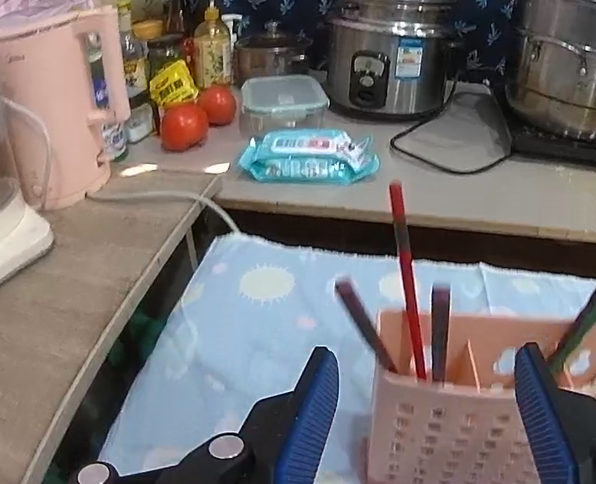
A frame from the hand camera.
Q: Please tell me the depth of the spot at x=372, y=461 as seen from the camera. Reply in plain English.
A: That's 29.7 cm.
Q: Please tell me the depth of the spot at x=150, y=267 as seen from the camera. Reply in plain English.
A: That's 49.4 cm.
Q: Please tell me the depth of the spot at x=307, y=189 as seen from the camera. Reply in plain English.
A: That's 66.7 cm.
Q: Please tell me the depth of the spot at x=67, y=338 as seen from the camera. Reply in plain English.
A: That's 40.6 cm.
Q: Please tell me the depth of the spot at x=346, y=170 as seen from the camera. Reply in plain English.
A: That's 67.0 cm.
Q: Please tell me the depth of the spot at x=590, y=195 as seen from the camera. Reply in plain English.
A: That's 63.7 cm.
